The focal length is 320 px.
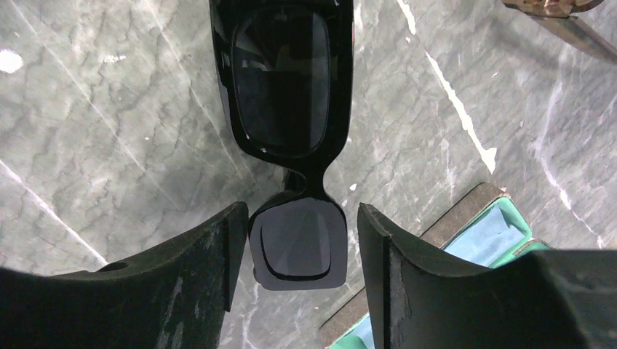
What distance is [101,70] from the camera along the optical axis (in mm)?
109

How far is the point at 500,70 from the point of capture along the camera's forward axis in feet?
0.536

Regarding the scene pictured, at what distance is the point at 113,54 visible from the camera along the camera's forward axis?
0.108m

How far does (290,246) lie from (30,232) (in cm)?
10.8

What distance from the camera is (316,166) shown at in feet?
0.408

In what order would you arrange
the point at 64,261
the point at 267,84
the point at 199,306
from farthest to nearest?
the point at 64,261, the point at 267,84, the point at 199,306

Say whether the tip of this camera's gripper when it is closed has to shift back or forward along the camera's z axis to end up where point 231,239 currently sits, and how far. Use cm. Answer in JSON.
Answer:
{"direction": "back", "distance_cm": 2.8}

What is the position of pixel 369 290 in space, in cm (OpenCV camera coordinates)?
(2.1, 4.4, 11.8)

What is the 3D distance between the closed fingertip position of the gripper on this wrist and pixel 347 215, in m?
0.041

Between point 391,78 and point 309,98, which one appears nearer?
point 309,98

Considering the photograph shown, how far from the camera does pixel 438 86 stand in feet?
0.514

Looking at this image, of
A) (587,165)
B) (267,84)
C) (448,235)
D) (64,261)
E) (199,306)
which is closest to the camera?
(199,306)

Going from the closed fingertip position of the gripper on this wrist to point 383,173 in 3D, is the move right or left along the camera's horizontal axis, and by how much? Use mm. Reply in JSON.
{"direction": "right", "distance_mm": 44}

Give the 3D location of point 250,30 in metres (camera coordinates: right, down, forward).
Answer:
(-0.021, -0.047, 0.103)

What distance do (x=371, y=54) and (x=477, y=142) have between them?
9.2 cm

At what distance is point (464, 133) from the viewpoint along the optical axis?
0.178m

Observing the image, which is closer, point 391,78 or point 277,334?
point 391,78

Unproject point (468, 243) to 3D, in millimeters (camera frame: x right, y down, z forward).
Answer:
(102, 47, 208)

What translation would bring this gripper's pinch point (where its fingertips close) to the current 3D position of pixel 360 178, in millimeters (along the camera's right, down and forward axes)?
(31, -16, 21)

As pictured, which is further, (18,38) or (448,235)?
(448,235)

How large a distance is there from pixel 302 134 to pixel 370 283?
6.1 cm

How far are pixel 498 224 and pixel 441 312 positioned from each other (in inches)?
7.14

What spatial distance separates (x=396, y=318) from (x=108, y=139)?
0.120m

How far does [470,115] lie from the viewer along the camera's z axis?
0.566 feet

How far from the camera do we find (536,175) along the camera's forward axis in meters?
0.219

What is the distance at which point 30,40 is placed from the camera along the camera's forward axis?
0.326ft

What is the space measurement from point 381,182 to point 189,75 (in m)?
0.111
